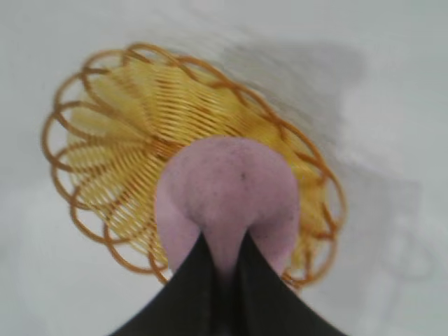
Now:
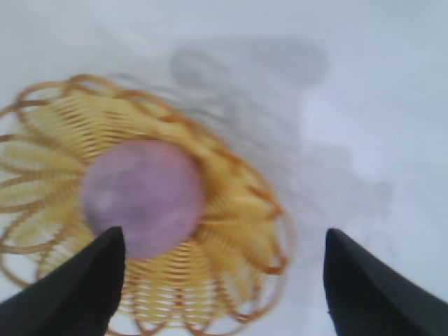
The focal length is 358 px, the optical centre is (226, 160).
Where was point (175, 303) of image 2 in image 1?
hidden
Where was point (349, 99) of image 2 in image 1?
[397, 73]
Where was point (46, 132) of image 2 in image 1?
[110, 102]
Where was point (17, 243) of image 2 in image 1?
[81, 202]
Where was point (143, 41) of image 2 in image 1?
[197, 19]
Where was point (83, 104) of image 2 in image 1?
[143, 76]
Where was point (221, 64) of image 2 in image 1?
[270, 40]
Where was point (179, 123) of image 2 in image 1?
[229, 94]
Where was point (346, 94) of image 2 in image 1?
[394, 69]
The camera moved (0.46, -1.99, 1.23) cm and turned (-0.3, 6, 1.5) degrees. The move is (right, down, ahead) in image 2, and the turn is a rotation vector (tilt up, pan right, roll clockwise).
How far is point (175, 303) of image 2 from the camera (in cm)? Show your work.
Match in image 1: hidden, so can't triangulate
Depth ≈ 22.4 cm
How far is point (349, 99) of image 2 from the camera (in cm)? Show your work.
Match in image 1: (397, 73)
Lens distortion: small
Without the rotation = (397, 73) rotated by (0.3, -6, -1.5) degrees = (351, 71)
Parallax in y = 71 - 99 = -28 px
Pixels from centre = 71 - 160 = -89 px
Depth = (focal length · move down - pixels from centre · move ahead) / parallax = (358 · (-1.99) - (-89) · 1.23) / (-28) = (-712.42 - (-109.47)) / (-28) = -602.95 / (-28) = 21.5 cm
